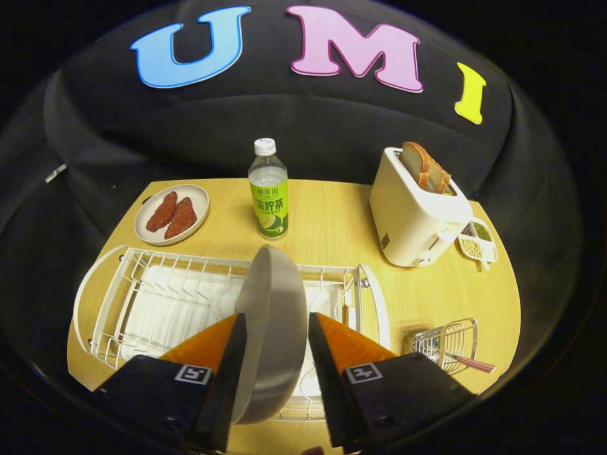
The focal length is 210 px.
Find which of the small dish seen at (172, 213) and the white toaster seen at (414, 218) lies farther from the camera. small dish
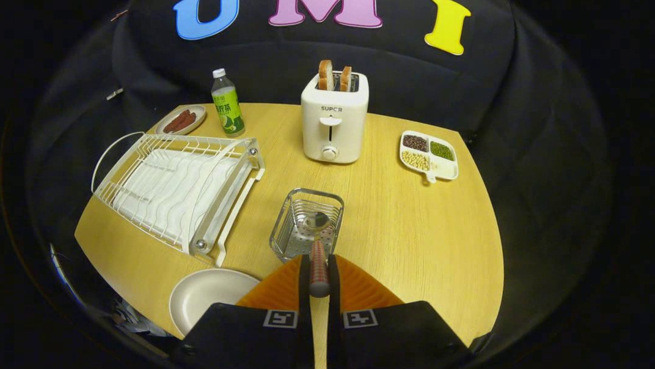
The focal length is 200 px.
Find which of the toaster seen at (334, 119) and the plate seen at (203, 296) lies farther from the camera. toaster
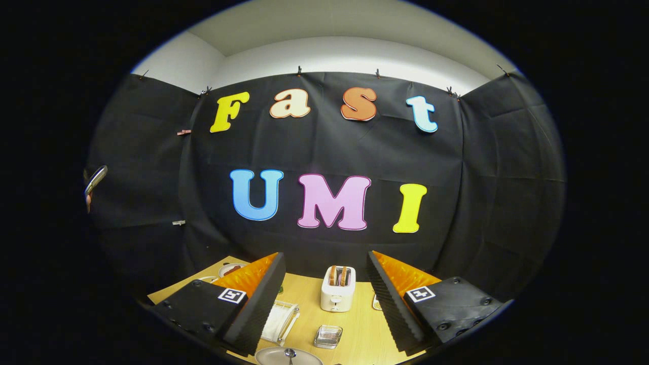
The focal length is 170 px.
Find which of the white toaster seen at (338, 289) and the round dish seen at (230, 266) lies farther from the camera. round dish
